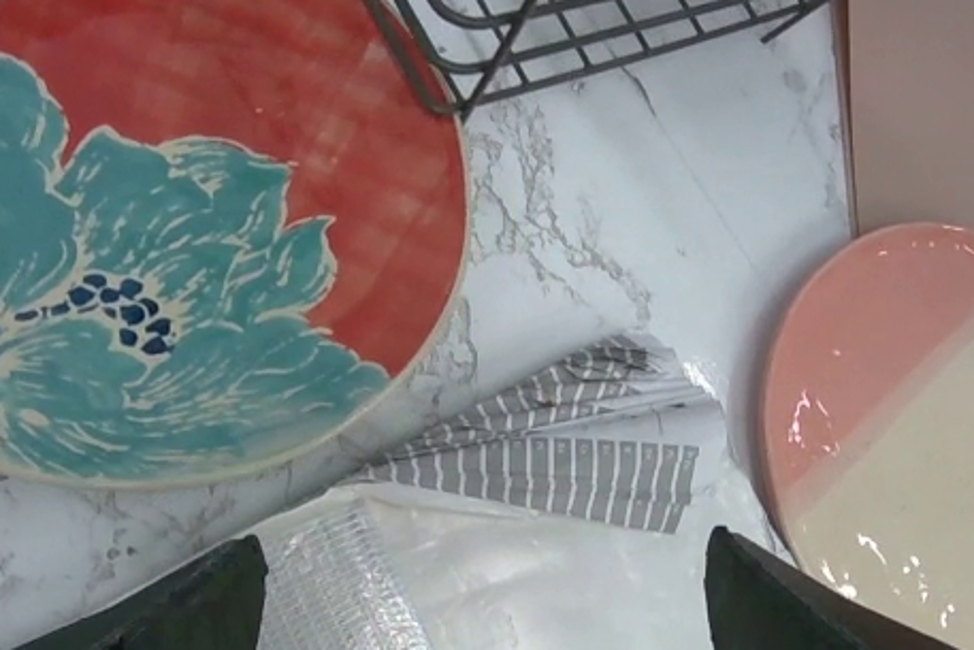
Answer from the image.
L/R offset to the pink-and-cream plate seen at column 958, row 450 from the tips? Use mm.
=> Right 204 mm.
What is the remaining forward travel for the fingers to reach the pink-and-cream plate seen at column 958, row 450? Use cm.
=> About 14.7 cm.
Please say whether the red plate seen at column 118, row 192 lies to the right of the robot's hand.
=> No.
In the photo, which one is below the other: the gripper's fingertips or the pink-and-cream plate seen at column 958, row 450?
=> The gripper's fingertips.
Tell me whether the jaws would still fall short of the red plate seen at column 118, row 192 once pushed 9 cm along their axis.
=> Yes.
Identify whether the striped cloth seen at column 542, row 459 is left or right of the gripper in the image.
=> Right.
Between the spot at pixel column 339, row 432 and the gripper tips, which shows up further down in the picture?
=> The gripper tips.
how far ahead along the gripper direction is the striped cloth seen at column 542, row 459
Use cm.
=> About 9.8 cm.
